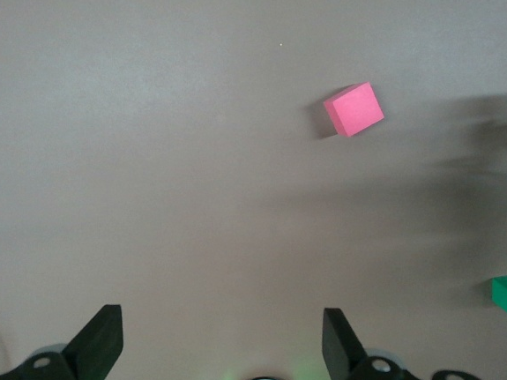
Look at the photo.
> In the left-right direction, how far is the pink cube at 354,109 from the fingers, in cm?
Probably 17.1 cm right.
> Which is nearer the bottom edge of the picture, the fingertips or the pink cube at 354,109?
The fingertips are closer to the bottom edge than the pink cube at 354,109.
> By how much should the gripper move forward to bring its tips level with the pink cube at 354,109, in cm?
Something like 35.3 cm.
